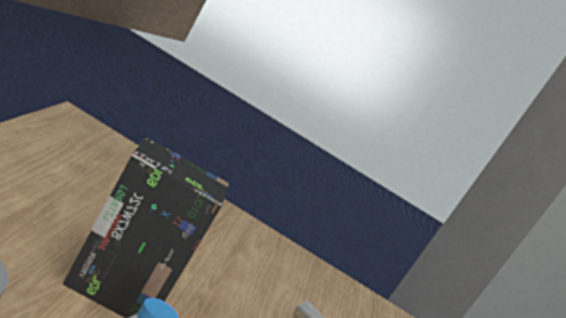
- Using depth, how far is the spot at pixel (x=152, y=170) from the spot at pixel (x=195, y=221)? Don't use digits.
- sixty-three millimetres
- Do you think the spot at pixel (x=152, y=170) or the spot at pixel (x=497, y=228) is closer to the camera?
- the spot at pixel (x=152, y=170)
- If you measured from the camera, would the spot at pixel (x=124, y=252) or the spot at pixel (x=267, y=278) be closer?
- the spot at pixel (x=124, y=252)
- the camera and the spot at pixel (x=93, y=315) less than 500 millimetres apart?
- no
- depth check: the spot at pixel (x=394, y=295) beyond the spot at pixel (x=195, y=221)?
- yes
